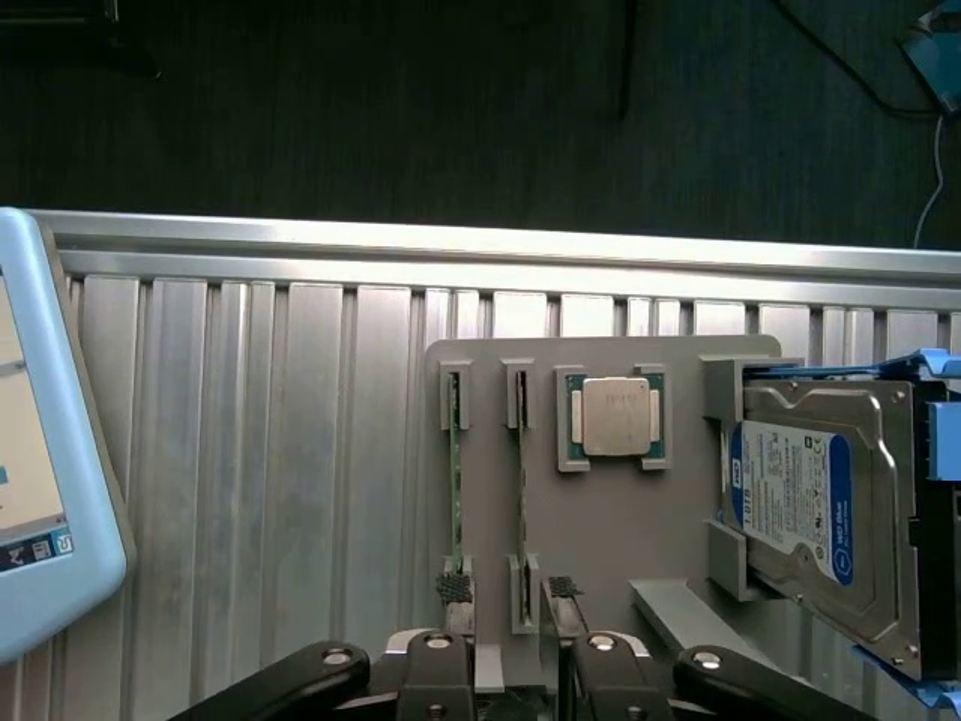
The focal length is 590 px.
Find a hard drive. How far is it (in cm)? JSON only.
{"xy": [826, 479], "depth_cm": 23.9}
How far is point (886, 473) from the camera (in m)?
0.21
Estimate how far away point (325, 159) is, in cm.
119.8
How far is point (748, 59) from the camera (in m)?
1.26
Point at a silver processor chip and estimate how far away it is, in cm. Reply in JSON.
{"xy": [616, 404], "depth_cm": 32.7}
